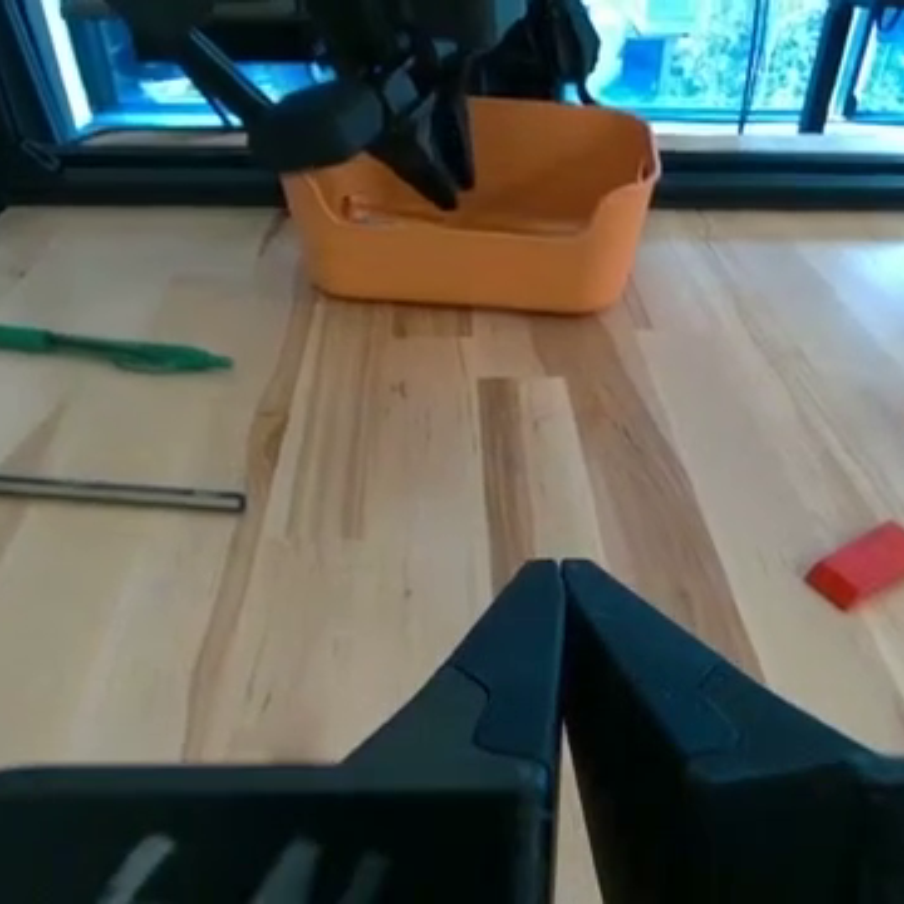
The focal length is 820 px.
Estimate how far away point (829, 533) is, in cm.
32.5
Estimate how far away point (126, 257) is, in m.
0.502
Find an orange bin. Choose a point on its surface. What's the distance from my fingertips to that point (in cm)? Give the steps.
Where the fingertips would meet: pixel (567, 591), depth ≈ 10.9 cm
Orange bin: pixel (533, 247), depth ≈ 42.6 cm
Ahead = object depth - fingertip depth = 42.6 - 10.9 = 31.7 cm
Right of the fingertips ≈ 1.3 cm
Down from the fingertips ≈ -12.6 cm
Straight-line distance = √(ahead² + right² + down²) = √(31.7² + 1.3² + (-12.6)²) = 34.1 cm
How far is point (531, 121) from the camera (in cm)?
51.5
